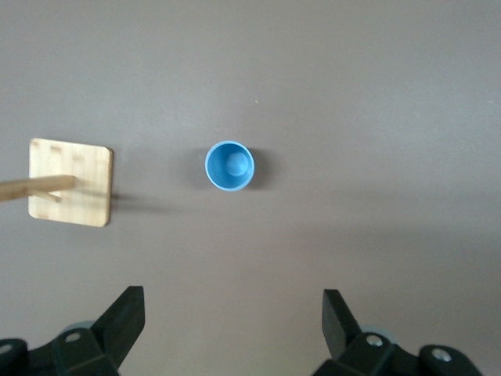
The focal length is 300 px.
the cup at pixel (228, 160) along-axis offset from the fingertips: 42.1 cm
alignment offset from the tool axis to the cup at pixel (228, 160): left by 3.6 cm, up by 8.5 cm
